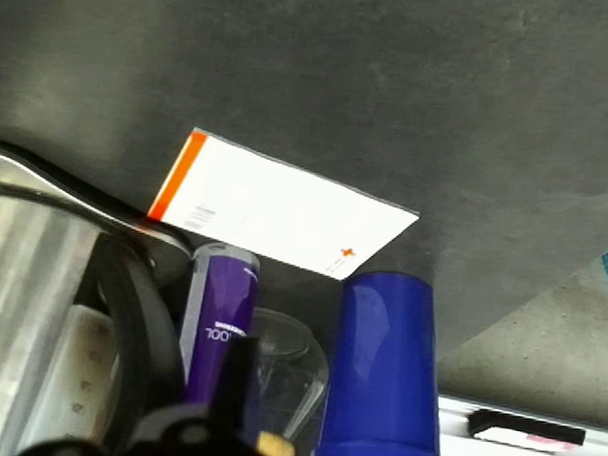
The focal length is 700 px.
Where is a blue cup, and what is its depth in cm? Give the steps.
Pixel: (382, 372)
Opposite edges: (326, 398), (436, 392)
Span in the image = sqrt((436 - 326)^2 + (398 - 392)^2) = 110 px
Real span ≈ 7.1 cm
Depth = focal length * real span / span in the image = 700 * 7.1 / 110 = 45.2 cm
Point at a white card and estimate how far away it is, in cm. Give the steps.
Pixel: (287, 204)
Opposite edges: (169, 171), (378, 251)
Span in the image = sqrt((378 - 169)^2 + (251 - 171)^2) = 224 px
Real span ≈ 14.3 cm
Depth = focal length * real span / span in the image = 700 * 14.3 / 224 = 44.7 cm
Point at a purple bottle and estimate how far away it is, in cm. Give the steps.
Pixel: (223, 315)
Opposite edges: (183, 319), (248, 330)
Span in the image = sqrt((248 - 183)^2 + (330 - 319)^2) = 66 px
Real span ≈ 4.2 cm
Depth = focal length * real span / span in the image = 700 * 4.2 / 66 = 44.5 cm
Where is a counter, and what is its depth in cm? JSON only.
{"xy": [525, 85], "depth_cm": 32.1}
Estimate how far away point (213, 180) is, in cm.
40.5
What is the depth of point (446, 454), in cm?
82.0
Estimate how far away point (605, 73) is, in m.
0.309
